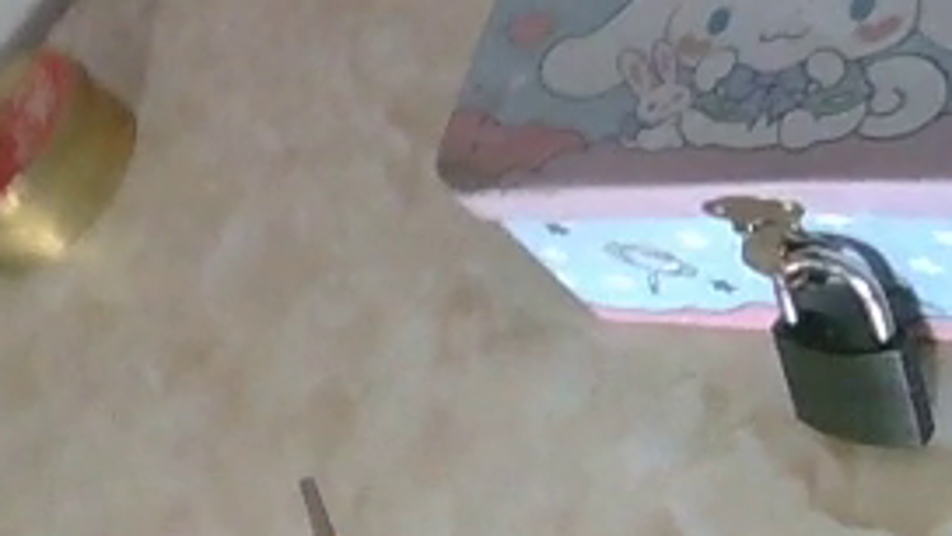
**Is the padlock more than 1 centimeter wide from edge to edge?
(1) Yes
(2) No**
1

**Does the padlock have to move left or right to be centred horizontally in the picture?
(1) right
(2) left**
2

